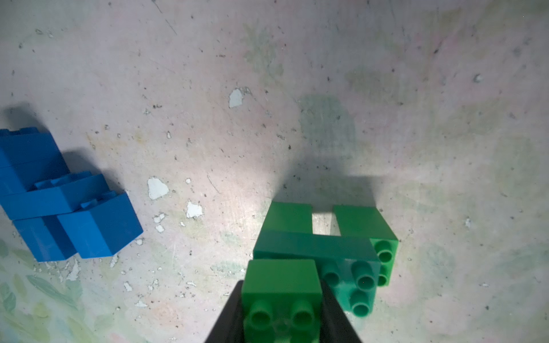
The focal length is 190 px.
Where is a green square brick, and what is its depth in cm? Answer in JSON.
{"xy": [281, 286], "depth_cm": 7.3}
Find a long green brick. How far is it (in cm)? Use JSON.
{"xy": [361, 222], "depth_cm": 12.7}
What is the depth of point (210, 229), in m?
0.170
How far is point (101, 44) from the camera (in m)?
0.135
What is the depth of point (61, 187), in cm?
14.1
